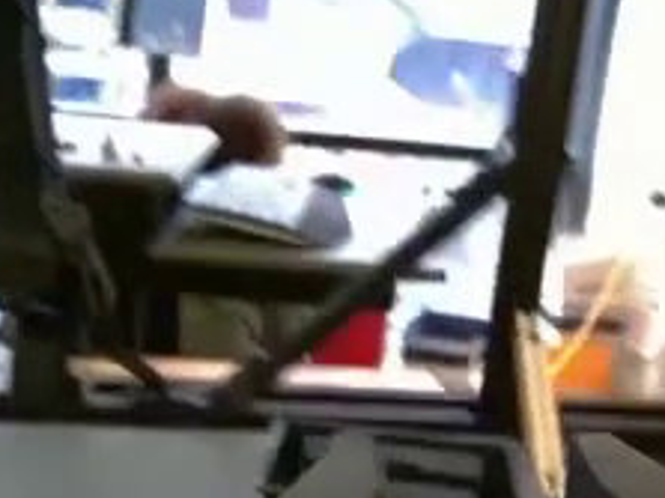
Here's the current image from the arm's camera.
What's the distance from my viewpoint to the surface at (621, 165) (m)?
From the viewpoint of this photo, the surface at (621, 165) is 3.436 metres away.
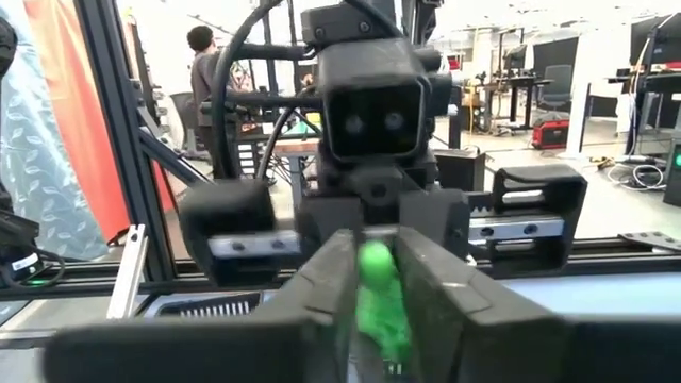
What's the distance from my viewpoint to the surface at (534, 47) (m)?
From the viewpoint of this photo, the surface at (534, 47) is 4.448 metres away.
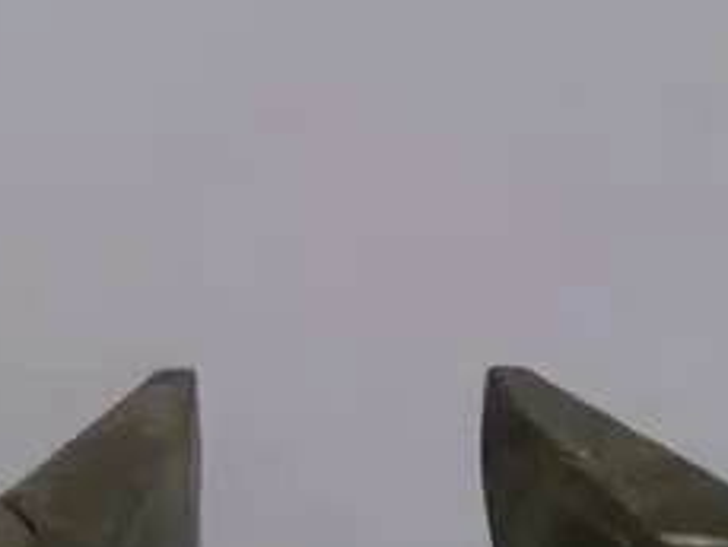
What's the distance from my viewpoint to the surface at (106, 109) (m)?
From the viewpoint of this photo, the surface at (106, 109) is 0.271 metres away.
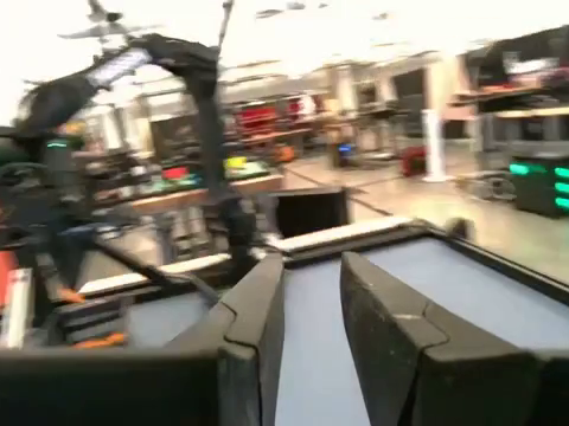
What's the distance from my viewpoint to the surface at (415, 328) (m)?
From the viewpoint of this photo, the surface at (415, 328) is 0.066 metres away.
